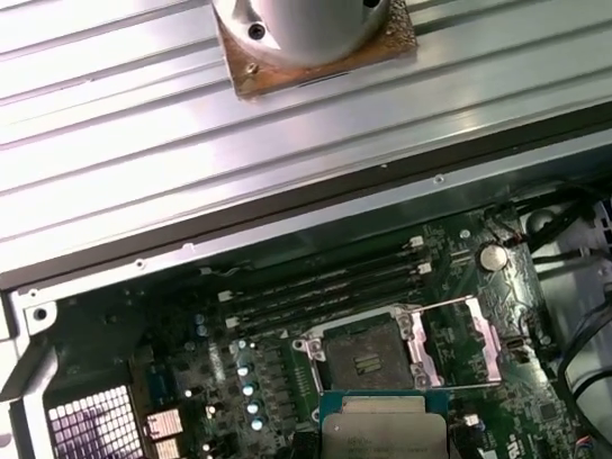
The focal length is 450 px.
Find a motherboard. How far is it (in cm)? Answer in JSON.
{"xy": [431, 306], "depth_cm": 34.0}
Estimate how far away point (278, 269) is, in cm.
34.4
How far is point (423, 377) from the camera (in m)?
0.33
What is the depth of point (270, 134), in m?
0.37
